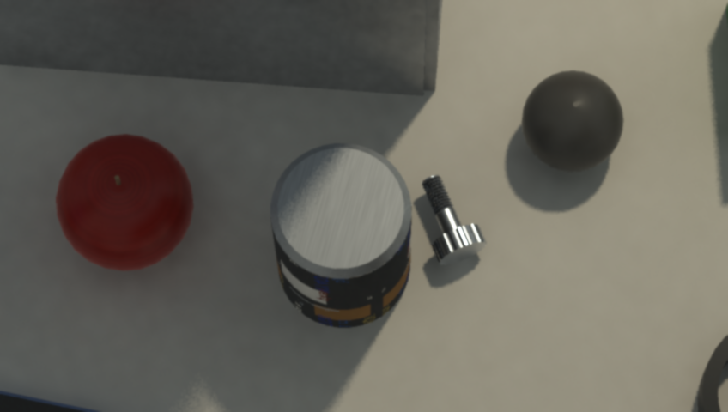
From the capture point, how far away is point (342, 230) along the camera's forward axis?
1406 mm

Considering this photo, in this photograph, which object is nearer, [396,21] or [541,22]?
[396,21]

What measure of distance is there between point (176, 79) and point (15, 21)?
0.110m

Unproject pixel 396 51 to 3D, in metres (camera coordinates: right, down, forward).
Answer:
(0.018, -0.085, 1.479)

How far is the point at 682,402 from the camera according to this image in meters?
1.490

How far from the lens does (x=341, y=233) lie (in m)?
1.406

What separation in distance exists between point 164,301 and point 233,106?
122mm

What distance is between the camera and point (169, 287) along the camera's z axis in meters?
1.512

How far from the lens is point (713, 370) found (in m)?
1.470

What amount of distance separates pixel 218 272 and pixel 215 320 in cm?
2.8

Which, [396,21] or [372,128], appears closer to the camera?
[396,21]

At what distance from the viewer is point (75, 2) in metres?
1.447

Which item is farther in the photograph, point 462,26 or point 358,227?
point 462,26

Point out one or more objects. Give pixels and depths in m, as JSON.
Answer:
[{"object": "can", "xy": [342, 234], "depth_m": 1.406}, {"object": "ball", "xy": [572, 121], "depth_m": 1.481}]

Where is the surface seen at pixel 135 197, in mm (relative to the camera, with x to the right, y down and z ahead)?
(-123, -4, 1457)

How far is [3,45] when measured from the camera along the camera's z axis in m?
1.521

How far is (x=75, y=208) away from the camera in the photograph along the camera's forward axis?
1463mm

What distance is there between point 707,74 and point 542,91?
11.2 centimetres
